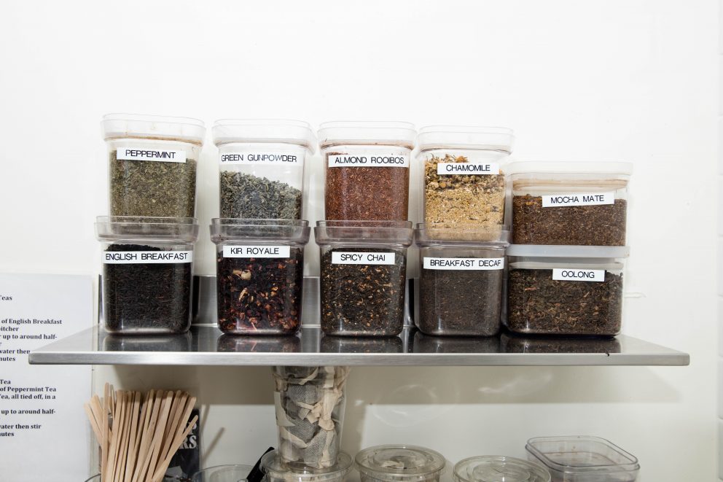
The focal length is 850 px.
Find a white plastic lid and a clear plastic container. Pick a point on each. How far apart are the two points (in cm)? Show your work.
White plastic lid: pixel (569, 250), depth ≈ 99.2 cm
Clear plastic container: pixel (570, 202), depth ≈ 99.5 cm
Offset across the image ≈ 5.6 cm
Depth offset = 99.5 - 99.2 = 0.3 cm
Distance = √(offset across the image² + depth offset²) = √(5.6² + 0.3²) = 5.6 cm
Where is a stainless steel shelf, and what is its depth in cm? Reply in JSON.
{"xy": [350, 350], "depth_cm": 92.8}
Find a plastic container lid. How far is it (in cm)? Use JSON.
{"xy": [583, 456], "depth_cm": 107.7}
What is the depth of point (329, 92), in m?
1.096
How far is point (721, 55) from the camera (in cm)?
112.9
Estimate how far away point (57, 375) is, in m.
1.071
